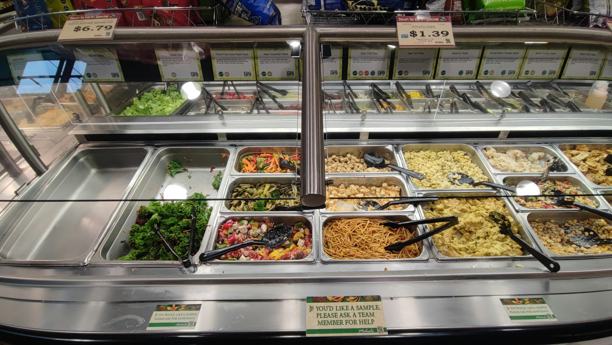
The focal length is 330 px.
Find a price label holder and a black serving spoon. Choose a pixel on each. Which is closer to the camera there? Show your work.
Price label holder: pixel (89, 27), depth ≈ 84.9 cm
Black serving spoon: pixel (265, 241), depth ≈ 96.0 cm
Comparison: 84.9 < 96.0
Closer: price label holder
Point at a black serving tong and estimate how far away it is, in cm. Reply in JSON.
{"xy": [422, 236], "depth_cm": 89.7}
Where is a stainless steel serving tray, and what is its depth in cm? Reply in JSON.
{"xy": [156, 190], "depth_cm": 118.5}
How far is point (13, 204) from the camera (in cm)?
97.7
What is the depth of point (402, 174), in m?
1.146
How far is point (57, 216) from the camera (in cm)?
106.0
